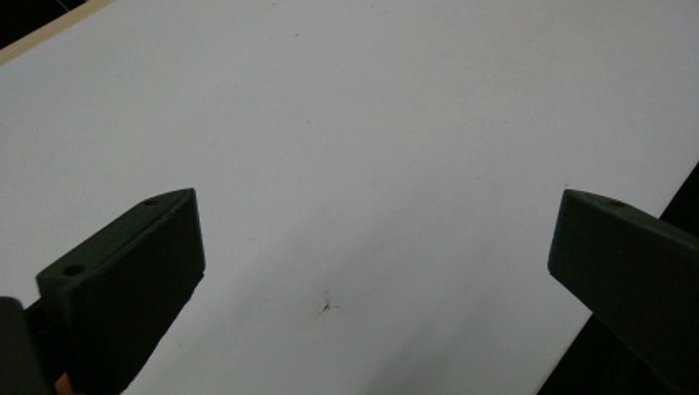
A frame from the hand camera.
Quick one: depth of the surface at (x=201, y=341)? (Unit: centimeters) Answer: 19.3
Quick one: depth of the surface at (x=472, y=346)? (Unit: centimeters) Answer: 17.0
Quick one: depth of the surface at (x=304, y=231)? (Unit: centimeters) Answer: 21.9
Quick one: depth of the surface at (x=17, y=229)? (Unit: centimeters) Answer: 26.0
